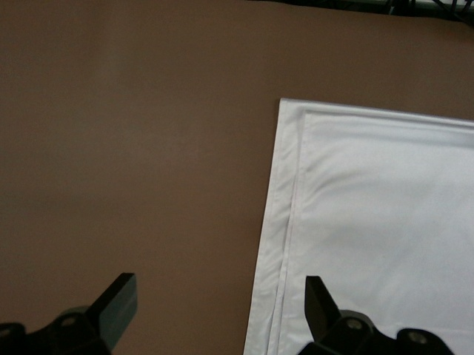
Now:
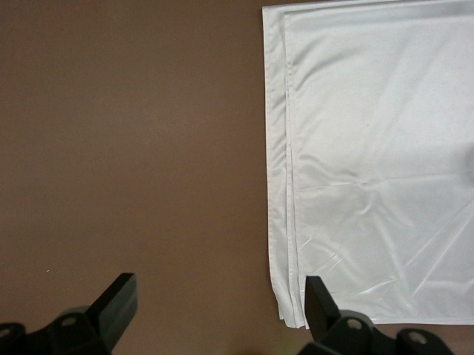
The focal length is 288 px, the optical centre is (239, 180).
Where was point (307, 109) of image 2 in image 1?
[314, 226]
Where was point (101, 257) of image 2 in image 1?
out of view
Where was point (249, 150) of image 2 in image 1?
[236, 260]
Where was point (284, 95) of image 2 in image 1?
[289, 203]
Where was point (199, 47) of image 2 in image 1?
[198, 130]
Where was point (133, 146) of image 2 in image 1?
[96, 229]
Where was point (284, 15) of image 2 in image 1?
[305, 114]
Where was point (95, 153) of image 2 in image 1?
[47, 229]
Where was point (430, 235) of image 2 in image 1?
out of view
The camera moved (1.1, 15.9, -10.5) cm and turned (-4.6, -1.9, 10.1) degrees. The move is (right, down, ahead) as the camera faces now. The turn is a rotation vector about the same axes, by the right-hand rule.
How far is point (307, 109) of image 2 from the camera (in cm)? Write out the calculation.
Same point in image 1: (314, 226)
Lens distortion: small
With the camera's turn undone = (314, 226) rotated by (4.6, 1.9, -10.1) degrees = (329, 188)
Disparity in y = 188 - 109 = 79 px
Pixels from centre = 188 - 180 = 8 px
Depth = (focal length · move down - pixels from centre · move ahead) / disparity = (288 · 15.9 - 8 · (-10.5)) / 79 = (4579.2 - (-84)) / 79 = 4663.2 / 79 = 59.0 cm
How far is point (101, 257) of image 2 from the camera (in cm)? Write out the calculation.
Same point in image 1: out of view, so can't triangulate
Estimated depth ≈ 66.0 cm
